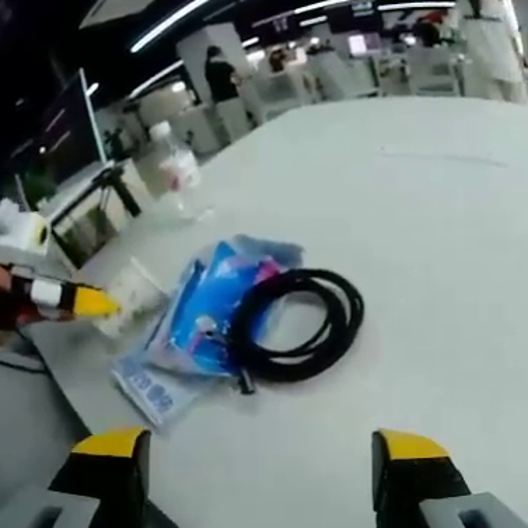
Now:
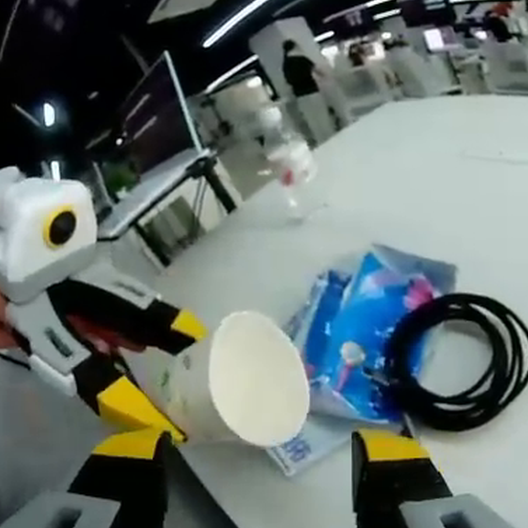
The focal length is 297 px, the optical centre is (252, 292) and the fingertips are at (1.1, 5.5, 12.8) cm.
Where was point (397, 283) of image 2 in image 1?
[247, 265]
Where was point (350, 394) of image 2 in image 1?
[201, 355]
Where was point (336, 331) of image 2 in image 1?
[192, 306]
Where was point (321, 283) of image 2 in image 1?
[190, 270]
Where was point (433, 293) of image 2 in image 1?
[279, 270]
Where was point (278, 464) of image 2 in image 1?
[146, 415]
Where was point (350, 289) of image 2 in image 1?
[207, 272]
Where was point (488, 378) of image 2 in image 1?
[320, 337]
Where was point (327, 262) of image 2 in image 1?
[194, 253]
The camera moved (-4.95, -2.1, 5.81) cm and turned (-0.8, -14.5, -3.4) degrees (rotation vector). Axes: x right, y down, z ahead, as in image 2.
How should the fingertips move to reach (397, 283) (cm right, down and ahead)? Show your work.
In image 1: (247, 265)
Lens distortion: too large to triangulate
Depth by eye ≈ 22.8 cm
Right of the camera ≈ 12.1 cm
Down from the camera ≈ -0.7 cm
Offset = (right, down, depth) - fingertips = (12.1, -0.7, 22.8) - (1.1, 5.5, 12.8) = (11.0, -6.2, 10.0) cm
Between the fingers? no
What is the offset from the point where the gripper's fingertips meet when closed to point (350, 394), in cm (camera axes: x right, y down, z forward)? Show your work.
In image 1: (201, 355)
Lens distortion: too large to triangulate
Depth by eye ≈ 17.9 cm
Right of the camera ≈ 6.4 cm
Down from the camera ≈ 6.7 cm
Offset = (right, down, depth) - fingertips = (6.4, 6.7, 17.9) - (1.1, 5.5, 12.8) = (5.3, 1.2, 5.1) cm
Between the fingers? no
